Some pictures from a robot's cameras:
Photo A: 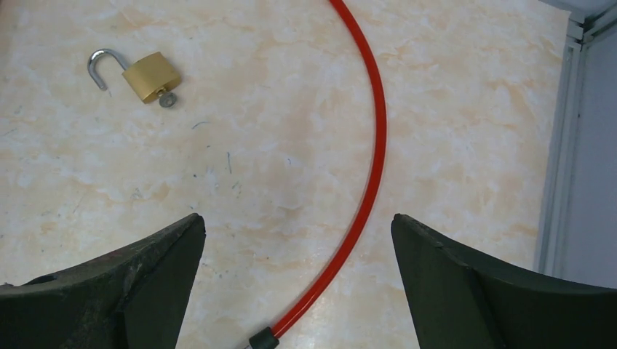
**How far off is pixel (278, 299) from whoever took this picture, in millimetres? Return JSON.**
{"result_mm": 325}

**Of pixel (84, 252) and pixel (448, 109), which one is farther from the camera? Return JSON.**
{"result": "pixel (448, 109)"}

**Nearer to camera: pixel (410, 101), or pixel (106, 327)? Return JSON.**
{"result": "pixel (106, 327)"}

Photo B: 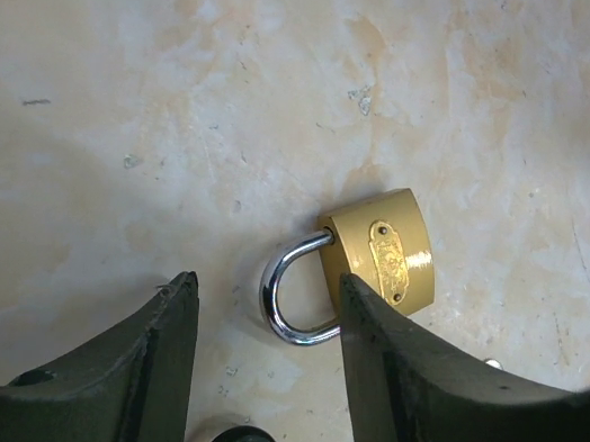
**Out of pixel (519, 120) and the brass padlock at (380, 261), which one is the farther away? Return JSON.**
{"result": "pixel (519, 120)"}

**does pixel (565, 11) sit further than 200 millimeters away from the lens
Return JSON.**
{"result": true}

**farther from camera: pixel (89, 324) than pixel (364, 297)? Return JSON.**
{"result": true}

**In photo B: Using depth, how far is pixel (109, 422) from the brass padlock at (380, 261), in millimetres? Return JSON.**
{"result_mm": 128}

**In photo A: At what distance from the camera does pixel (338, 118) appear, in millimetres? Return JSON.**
{"result_mm": 373}

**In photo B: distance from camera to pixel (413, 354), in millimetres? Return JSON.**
{"result_mm": 86}

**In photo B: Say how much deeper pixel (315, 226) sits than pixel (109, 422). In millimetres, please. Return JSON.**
{"result_mm": 120}

